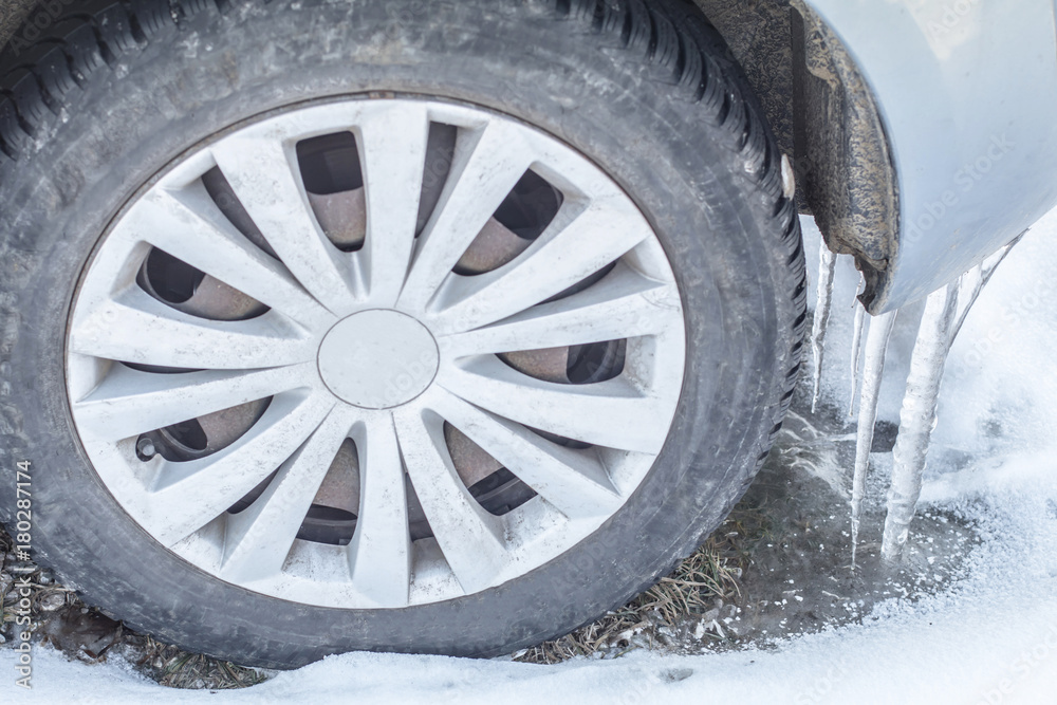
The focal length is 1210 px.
I'd like to know the width of the icicle at <919, 416>.
=> 2.5 centimetres
distance from the hubcap center cap at <378, 359> to the white hubcap at <375, 353>?
=> 0.5 centimetres
In terms of depth, which comes first from the camera: the hubcap center cap at <378, 359> or the icicle at <919, 416>?
=> the hubcap center cap
the hubcap center cap at <378, 359>, width
=> 7.5 centimetres
Tell me if the white hubcap at <375, 353> would slide into a 60 centimetres opening without touching the sides. True or false?
=> true
